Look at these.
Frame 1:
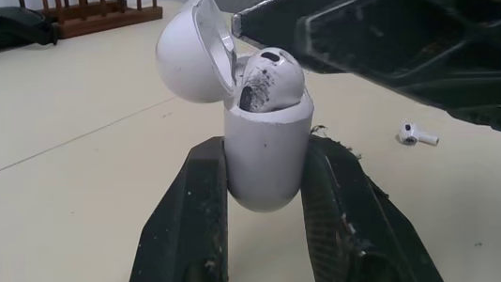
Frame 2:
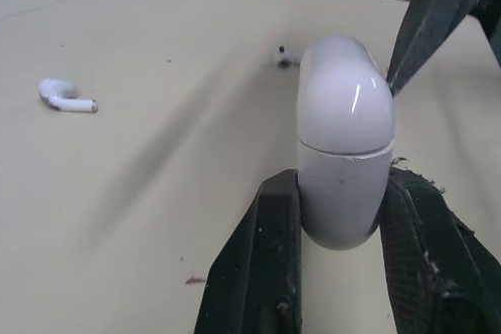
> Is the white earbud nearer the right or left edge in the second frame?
Left.
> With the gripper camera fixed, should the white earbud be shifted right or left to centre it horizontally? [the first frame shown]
Left.
